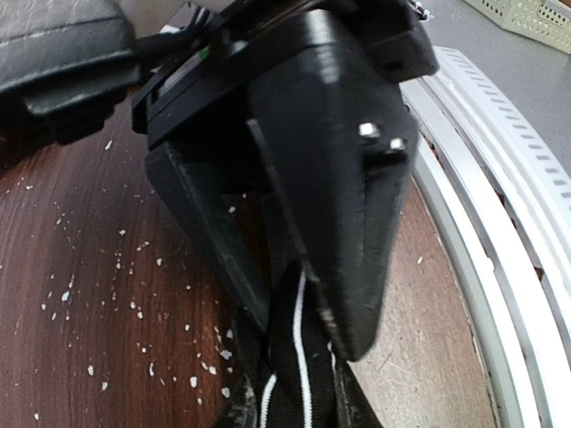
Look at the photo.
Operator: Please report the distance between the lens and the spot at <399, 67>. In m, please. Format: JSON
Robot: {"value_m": 0.07}
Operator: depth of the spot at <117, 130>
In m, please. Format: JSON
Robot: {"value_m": 0.18}
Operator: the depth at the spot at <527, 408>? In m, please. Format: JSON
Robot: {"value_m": 0.09}
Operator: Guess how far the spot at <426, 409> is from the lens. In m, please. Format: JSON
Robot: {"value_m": 0.09}
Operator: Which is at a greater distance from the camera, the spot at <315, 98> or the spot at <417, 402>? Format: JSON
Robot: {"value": "spot at <417, 402>"}
